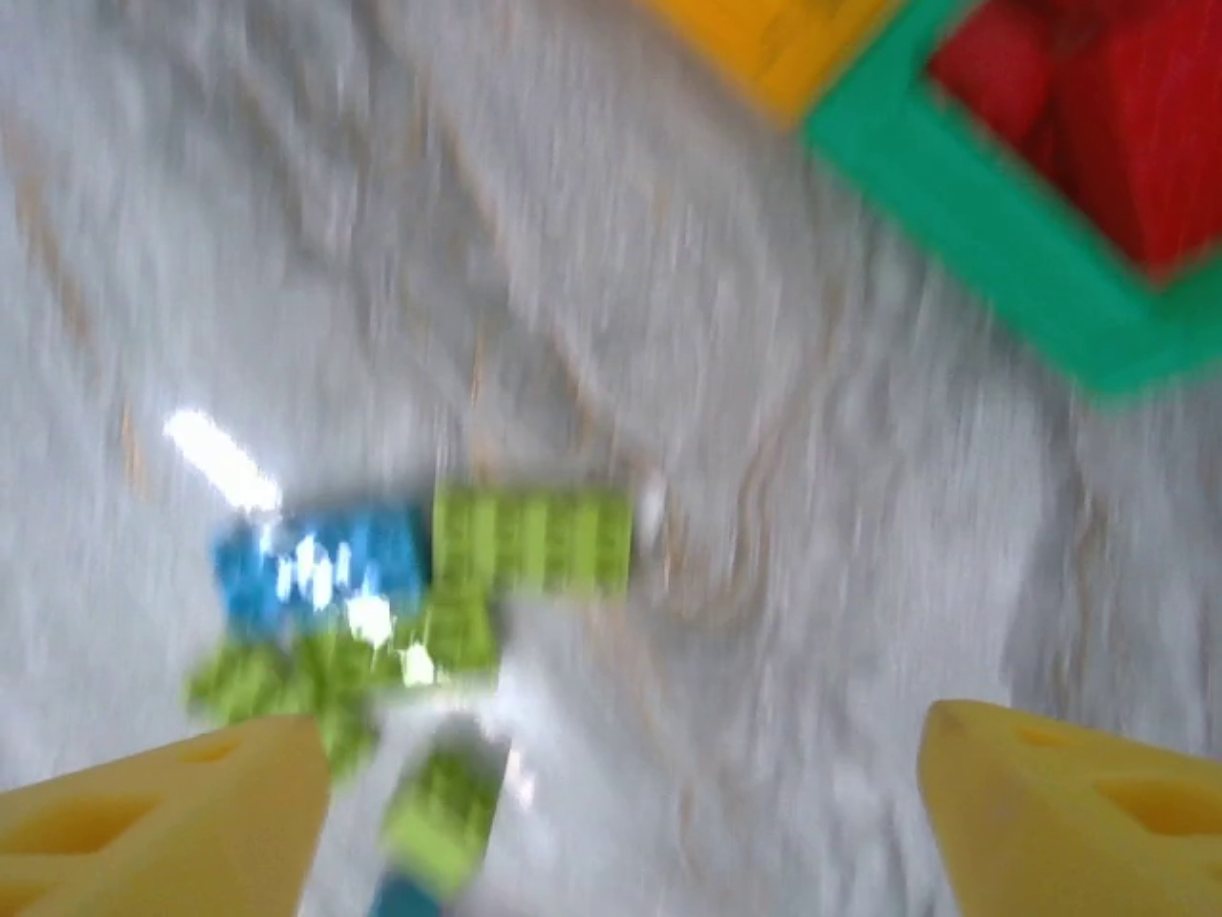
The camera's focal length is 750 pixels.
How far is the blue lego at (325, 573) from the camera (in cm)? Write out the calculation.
Actual size ~ 6.6 cm
Endpoints: (217, 583), (426, 564)
Size in pixels = sqrt((426 - 217)**2 + (583 - 564)**2) = 210 px
Distance from the camera = focal length * actual size / size in pixels = 750 * 6.6 / 210 = 23.6 cm
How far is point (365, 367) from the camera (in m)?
0.239
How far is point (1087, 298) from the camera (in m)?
0.190
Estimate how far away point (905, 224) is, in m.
0.200
